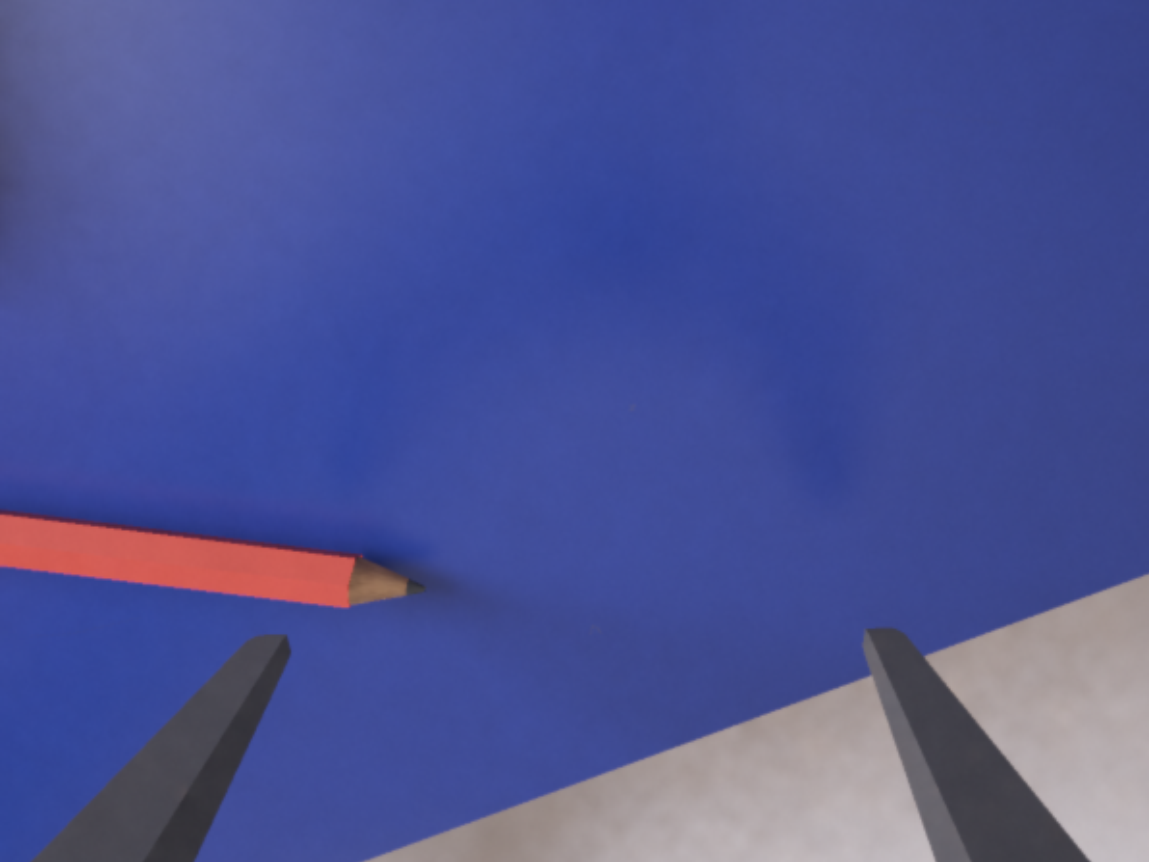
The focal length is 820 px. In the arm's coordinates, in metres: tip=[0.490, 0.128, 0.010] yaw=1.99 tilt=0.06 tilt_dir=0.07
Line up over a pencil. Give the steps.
Pencil: at (195, 562)
Where the gripper would land: (583, 557)
Gap right in the image ~ -0.071 m
Gap up in the image ~ 0.006 m
Image right, in the arm's axes = (cos(yaw), sin(yaw)) = (cos(1.99), sin(1.99)) = (-0.407, 0.913)
Image up, in the arm's axes = (-sin(yaw), cos(yaw)) = (-0.913, -0.407)
Move = gap right * image right + gap up * image up = -0.071 * (-0.407, 0.913) + 0.006 * (-0.913, -0.407) = (0.023, -0.067) m
New position = tip + move = (0.490, 0.128) + (0.023, -0.067) = (0.513, 0.061) m
Length of the move = sqrt(0.023**2 + (-0.067)**2) = 0.071 m
Lined up before the move (within 0.02 m)? 0.071 >= 0.02, so no
